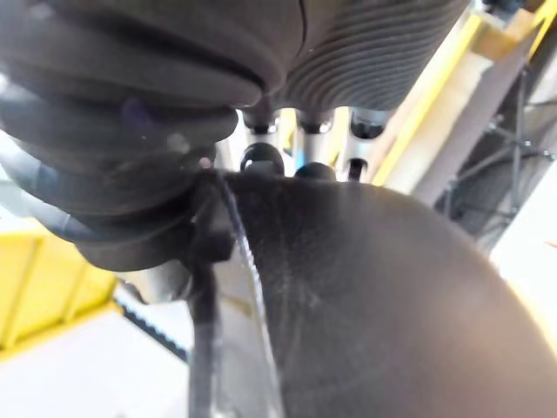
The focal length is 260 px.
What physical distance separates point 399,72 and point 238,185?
0.178 feet

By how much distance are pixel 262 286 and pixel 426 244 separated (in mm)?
42

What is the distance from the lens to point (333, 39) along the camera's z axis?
0.198ft

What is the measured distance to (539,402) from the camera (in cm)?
4.4

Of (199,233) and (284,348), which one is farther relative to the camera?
(199,233)

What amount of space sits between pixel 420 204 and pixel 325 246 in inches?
1.44

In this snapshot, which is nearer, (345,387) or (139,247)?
(345,387)

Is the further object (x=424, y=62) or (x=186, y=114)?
(x=424, y=62)

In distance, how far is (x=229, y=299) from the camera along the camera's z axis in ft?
0.213

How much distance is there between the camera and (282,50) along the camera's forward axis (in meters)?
0.052

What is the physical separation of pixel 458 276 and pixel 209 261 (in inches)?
2.35

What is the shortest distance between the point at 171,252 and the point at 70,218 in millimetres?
23

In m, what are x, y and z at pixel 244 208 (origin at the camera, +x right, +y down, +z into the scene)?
(-0.007, -0.003, 0.067)

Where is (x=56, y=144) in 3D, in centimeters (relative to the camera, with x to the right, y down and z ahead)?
(-3.4, -1.2, 4.1)

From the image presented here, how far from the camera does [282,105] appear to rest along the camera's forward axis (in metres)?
0.091

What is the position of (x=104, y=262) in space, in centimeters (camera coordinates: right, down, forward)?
(-4.3, 1.1, 6.8)

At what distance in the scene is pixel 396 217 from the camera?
7.0cm

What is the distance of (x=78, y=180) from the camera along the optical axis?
0.049 meters

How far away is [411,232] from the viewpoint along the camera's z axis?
2.63 inches

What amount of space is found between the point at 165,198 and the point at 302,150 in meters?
0.088

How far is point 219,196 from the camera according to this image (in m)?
0.068
